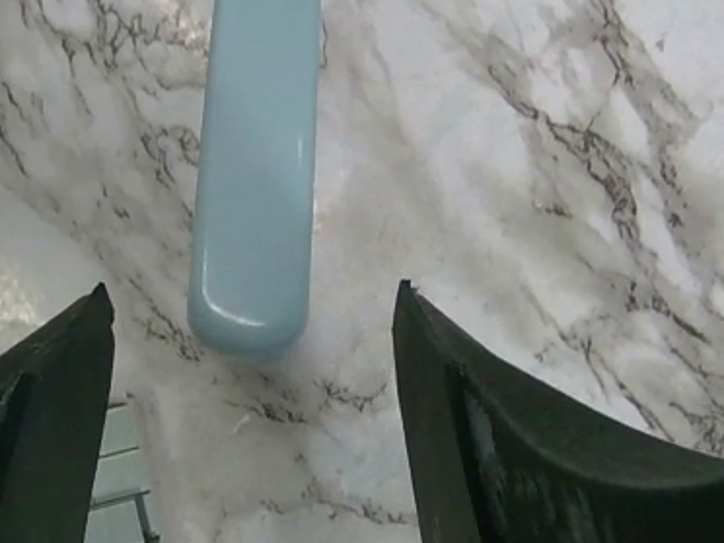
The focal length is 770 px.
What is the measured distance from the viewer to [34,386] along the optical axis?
9.8cm

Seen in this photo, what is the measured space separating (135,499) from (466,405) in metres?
0.151

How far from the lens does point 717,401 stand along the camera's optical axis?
0.791ft

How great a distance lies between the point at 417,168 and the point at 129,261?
0.091 metres

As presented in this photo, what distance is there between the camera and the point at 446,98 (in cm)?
23.4

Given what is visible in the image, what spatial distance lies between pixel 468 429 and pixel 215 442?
145 mm

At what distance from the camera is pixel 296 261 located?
176 mm

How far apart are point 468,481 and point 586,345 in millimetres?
153

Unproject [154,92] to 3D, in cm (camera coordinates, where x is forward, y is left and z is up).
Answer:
(22.4, 6.3, 5.4)

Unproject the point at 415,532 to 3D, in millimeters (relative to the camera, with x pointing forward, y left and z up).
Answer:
(230, -15, -75)

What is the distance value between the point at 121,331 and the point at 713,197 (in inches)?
7.21

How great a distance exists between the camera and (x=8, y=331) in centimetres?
21.7

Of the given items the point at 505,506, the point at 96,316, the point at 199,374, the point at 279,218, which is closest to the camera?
the point at 505,506

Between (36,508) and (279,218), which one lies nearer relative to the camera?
(36,508)

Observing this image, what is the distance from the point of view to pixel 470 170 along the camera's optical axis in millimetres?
234

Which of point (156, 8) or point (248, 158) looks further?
point (156, 8)

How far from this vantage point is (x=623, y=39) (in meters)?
0.241

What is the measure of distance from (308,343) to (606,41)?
0.131 metres

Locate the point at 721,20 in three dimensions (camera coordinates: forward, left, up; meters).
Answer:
(0.245, -0.112, 0.079)

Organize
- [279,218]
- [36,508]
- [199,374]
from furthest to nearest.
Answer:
[199,374], [279,218], [36,508]

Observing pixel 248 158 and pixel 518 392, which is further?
pixel 248 158

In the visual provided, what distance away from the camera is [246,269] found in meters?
0.173

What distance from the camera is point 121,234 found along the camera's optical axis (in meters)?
0.222
